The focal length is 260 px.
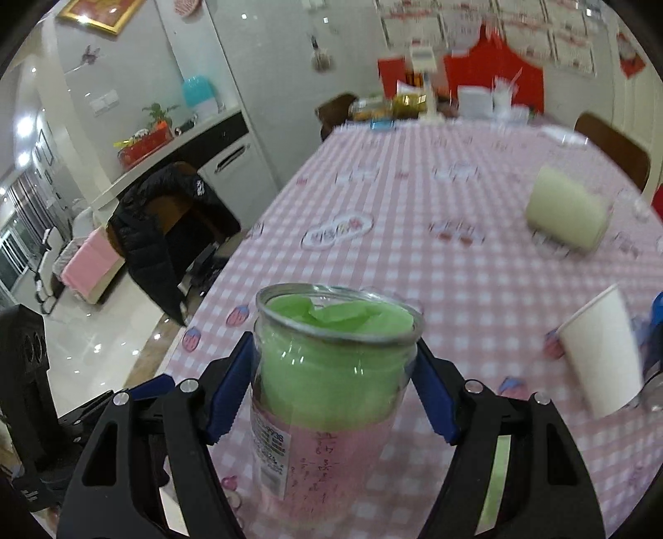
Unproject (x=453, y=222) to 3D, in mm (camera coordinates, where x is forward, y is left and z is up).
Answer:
(294, -155, 60)

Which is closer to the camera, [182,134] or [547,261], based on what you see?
[547,261]

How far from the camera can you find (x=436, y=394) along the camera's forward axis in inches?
3.19

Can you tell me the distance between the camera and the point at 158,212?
2.437ft

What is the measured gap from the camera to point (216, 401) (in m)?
0.07

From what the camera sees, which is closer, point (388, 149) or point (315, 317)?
point (315, 317)

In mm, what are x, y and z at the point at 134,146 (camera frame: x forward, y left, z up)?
(755, 828, 528)

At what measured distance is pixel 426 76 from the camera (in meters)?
0.51

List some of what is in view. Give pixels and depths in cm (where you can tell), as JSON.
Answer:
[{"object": "pink checked tablecloth", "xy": [414, 256], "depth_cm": 27.2}, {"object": "white paper cup", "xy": [600, 352]}, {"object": "pale green cup", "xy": [568, 211]}]

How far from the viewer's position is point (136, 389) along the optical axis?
149 mm

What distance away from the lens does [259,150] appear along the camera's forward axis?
138.0 centimetres

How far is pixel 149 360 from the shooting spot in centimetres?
118.4

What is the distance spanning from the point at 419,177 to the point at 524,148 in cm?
31.3

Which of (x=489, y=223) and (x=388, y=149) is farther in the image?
(x=388, y=149)

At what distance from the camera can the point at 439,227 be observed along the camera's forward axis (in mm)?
293

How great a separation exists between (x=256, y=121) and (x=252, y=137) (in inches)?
4.04

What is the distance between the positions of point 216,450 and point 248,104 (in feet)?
5.00

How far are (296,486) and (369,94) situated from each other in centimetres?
131.4
